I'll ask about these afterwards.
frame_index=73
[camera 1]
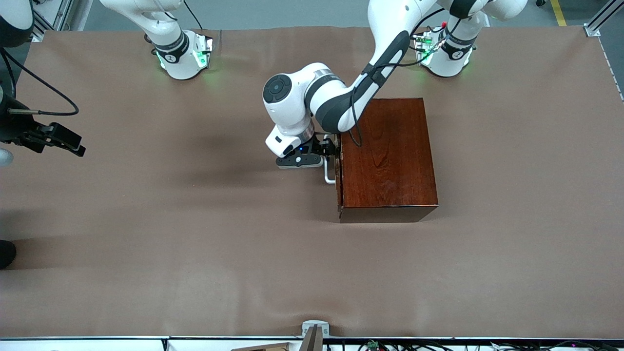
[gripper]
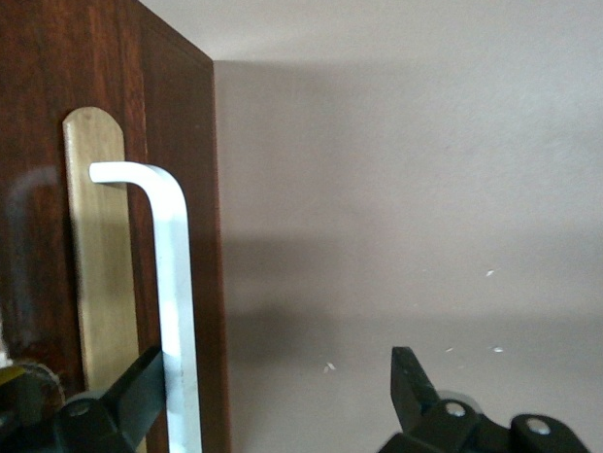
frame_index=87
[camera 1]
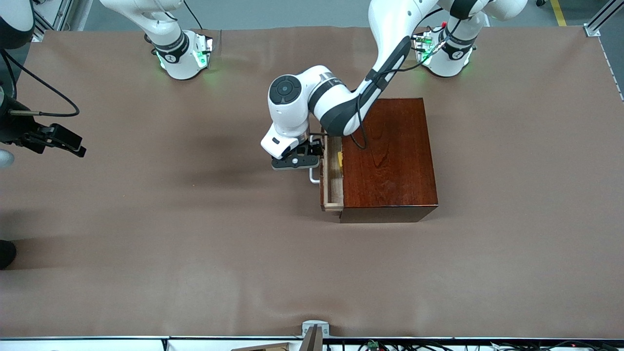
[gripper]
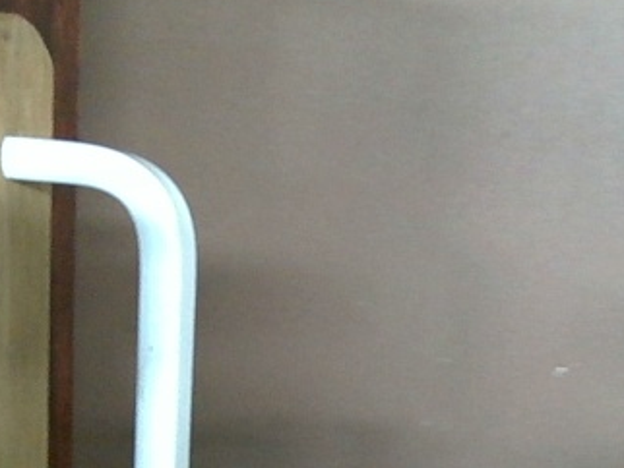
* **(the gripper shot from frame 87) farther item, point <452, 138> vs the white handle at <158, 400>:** point <452, 138>
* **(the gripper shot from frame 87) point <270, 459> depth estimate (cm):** 29.2
